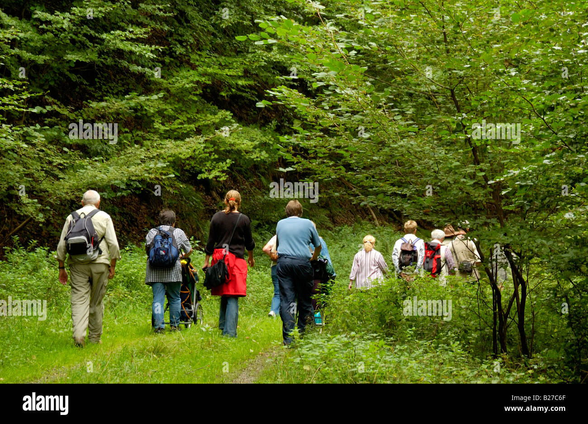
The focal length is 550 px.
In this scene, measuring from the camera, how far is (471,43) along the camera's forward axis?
248 inches

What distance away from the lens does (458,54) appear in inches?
246

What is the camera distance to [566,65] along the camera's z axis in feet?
18.2

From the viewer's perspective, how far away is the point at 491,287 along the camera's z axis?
7.54 meters

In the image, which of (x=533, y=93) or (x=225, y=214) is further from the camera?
(x=225, y=214)

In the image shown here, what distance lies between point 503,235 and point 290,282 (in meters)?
2.84

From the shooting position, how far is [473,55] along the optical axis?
6117 mm

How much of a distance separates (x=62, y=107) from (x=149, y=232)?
626 cm

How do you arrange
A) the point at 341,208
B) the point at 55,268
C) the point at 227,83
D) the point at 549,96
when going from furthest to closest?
the point at 341,208, the point at 227,83, the point at 55,268, the point at 549,96

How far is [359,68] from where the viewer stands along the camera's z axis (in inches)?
231

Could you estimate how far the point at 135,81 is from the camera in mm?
15555

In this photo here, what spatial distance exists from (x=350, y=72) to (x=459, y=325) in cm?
422

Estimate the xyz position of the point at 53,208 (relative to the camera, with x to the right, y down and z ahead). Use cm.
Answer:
(-636, -10, 1458)

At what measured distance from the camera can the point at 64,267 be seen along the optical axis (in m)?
7.48

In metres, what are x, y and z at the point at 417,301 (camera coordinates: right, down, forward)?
(1.84, 1.33, 8.23)

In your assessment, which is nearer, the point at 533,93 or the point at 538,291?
the point at 533,93

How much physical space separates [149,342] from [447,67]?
5.10m

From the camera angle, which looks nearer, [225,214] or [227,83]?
[225,214]

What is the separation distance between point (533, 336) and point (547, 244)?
216 cm

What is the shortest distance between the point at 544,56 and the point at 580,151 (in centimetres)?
116

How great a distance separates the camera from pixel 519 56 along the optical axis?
20.7ft

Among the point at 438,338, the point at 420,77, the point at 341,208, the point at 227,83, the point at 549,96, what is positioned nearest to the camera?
the point at 549,96

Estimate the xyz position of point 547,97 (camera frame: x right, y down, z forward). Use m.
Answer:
(2.48, -1.12, 5.40)
